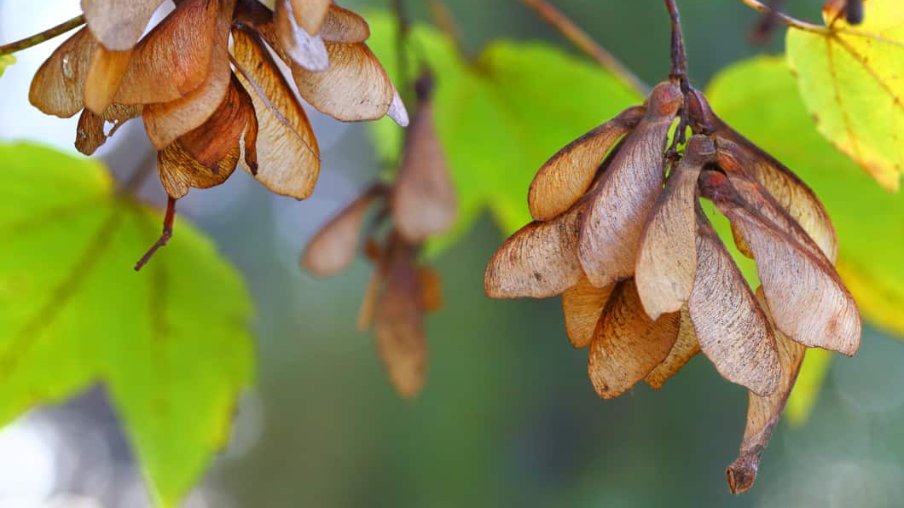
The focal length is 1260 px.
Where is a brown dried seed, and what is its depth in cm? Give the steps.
Location: (626, 194)
Opposite edges: (593, 284), (669, 83)
Size in the image = √((669 - 593)² + (284 - 83)²) = 215 px
Real size ≈ 2.4 cm
Distance = focal length · real size / size in the image = 1260 · 2.4 / 215 = 14.1 cm
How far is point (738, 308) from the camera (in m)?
0.138
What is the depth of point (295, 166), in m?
0.145
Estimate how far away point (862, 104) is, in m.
0.175
